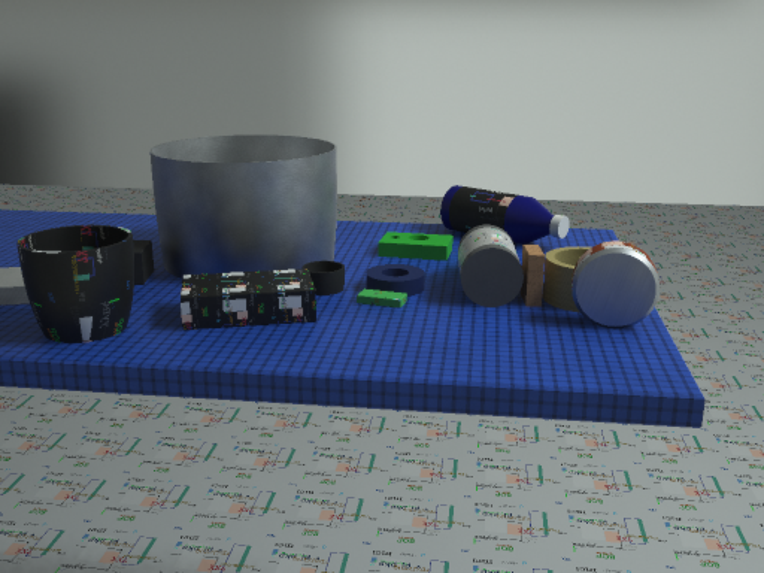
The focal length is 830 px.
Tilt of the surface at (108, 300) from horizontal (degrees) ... 81
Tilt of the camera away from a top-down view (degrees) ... 72
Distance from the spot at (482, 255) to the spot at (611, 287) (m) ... 0.139
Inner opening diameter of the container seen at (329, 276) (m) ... 0.044
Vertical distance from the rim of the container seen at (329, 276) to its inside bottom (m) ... 0.022
